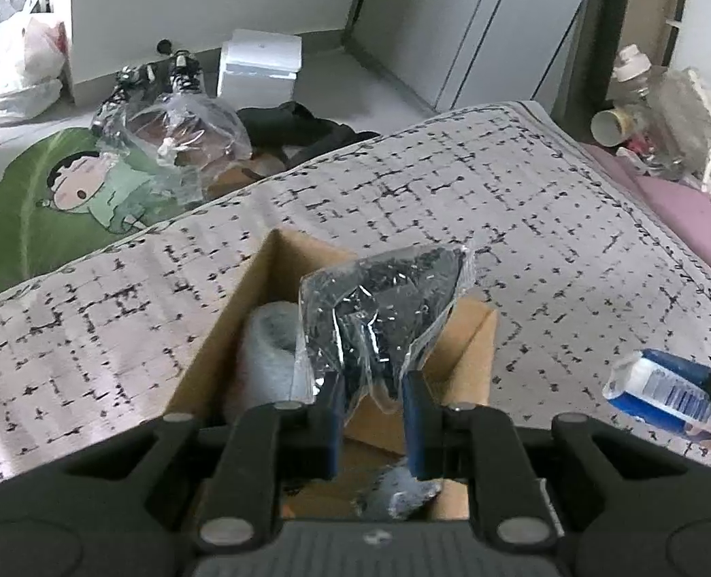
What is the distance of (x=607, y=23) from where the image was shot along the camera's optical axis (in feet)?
2.00

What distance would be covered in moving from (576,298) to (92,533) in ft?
1.53

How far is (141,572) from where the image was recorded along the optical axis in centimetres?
5.1

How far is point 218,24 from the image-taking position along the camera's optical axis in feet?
3.95

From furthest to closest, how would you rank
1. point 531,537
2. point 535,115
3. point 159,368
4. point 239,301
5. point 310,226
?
point 535,115, point 310,226, point 159,368, point 239,301, point 531,537

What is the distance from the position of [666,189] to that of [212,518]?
74.1 cm

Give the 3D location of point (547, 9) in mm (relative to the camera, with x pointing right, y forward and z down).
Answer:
(447, 999, -654)

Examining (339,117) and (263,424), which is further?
(339,117)

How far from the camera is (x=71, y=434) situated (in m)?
0.28

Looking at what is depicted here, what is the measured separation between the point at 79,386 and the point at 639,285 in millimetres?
519

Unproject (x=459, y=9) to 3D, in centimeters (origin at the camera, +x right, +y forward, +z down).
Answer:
(27.1, 117.8, -73.6)

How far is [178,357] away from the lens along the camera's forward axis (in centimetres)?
33.5

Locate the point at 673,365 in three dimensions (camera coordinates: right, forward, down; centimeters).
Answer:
(10.8, 14.7, 2.8)

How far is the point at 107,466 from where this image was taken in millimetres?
78

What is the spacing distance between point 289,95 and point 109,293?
0.97 metres

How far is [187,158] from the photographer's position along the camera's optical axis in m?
1.02

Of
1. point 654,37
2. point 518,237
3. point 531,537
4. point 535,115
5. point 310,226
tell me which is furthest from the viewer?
point 654,37

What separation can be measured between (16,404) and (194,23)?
3.872 ft

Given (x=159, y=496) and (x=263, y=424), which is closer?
(x=159, y=496)

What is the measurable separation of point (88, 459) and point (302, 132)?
1129mm

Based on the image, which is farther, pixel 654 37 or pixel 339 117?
pixel 339 117

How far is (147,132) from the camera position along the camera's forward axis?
3.170 feet

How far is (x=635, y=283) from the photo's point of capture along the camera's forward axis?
47.7cm
